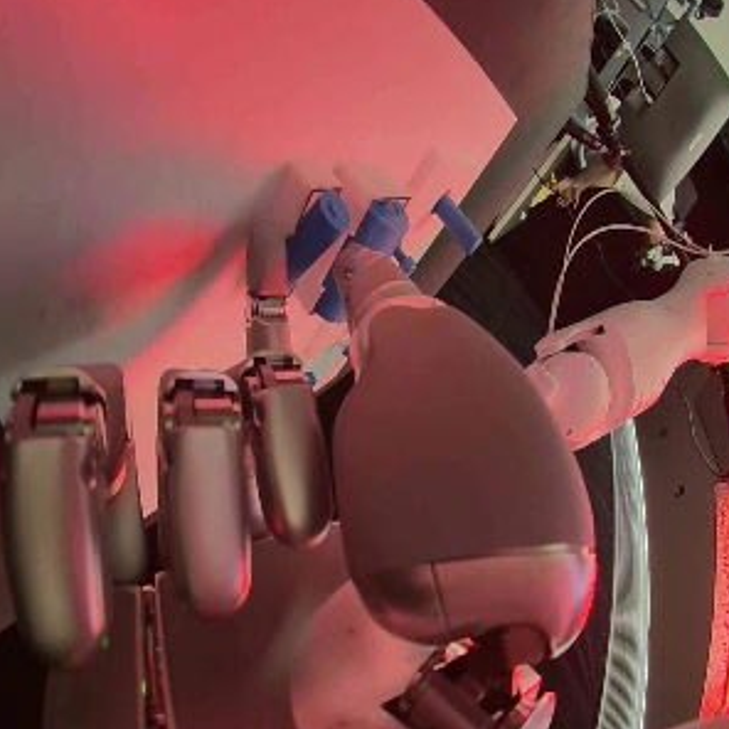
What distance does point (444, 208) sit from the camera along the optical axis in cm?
23.9

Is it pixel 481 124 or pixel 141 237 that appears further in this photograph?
pixel 481 124

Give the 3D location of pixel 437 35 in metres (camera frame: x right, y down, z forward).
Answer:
(0.033, -0.108, 0.109)

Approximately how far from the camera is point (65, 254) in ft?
0.200

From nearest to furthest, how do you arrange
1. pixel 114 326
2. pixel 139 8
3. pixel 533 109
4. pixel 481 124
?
pixel 139 8 < pixel 114 326 < pixel 481 124 < pixel 533 109

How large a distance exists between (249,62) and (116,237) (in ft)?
0.174

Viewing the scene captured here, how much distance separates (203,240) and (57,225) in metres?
0.050

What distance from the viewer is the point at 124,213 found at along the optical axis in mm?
69

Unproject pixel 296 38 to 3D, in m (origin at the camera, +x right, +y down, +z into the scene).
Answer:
(-0.016, -0.071, 0.071)

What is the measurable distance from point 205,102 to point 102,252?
44 millimetres

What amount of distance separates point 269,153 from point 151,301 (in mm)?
59

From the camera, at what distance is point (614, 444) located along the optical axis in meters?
2.516

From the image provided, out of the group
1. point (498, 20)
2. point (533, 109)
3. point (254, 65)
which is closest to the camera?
point (254, 65)

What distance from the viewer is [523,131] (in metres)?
0.335

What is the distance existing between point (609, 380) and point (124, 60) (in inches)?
16.68

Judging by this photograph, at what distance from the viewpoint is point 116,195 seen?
0.210 ft

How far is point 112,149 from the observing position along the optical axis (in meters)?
0.055

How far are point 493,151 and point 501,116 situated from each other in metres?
0.053

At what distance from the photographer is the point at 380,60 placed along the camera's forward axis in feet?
0.326

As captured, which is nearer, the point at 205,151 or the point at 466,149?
the point at 205,151

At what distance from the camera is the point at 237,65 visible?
6.5cm

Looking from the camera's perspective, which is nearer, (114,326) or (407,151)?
(114,326)

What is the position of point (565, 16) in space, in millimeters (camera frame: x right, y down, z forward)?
(172, -219, 183)
